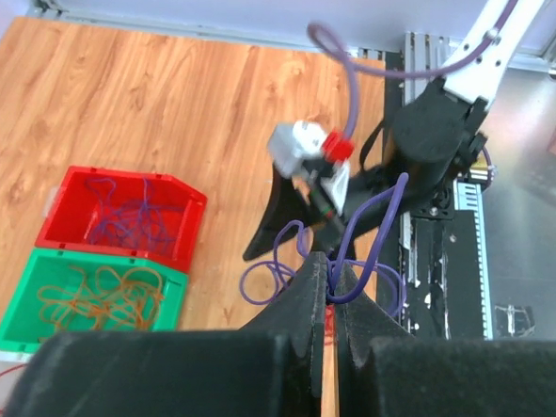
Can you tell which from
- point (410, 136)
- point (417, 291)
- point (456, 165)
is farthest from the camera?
point (417, 291)

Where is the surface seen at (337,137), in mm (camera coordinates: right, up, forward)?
(44, 52, 298)

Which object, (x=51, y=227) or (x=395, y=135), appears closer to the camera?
(x=395, y=135)

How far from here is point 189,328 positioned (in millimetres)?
563

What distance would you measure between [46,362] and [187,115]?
72.0 centimetres

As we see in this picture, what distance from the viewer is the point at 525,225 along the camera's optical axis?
1.980 feet

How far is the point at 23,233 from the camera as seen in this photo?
0.635 m

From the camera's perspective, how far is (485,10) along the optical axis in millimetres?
358

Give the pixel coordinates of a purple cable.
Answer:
(368, 211)

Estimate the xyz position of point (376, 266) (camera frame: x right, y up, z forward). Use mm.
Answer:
(145, -85, 580)

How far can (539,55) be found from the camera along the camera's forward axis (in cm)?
75.5

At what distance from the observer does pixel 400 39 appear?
2.668 feet

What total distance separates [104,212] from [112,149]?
117 mm

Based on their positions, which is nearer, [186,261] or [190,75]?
[186,261]

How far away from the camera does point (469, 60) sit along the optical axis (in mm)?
359

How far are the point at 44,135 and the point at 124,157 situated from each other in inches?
5.52

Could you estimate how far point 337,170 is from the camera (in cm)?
31.8

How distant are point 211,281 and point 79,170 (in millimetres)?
232
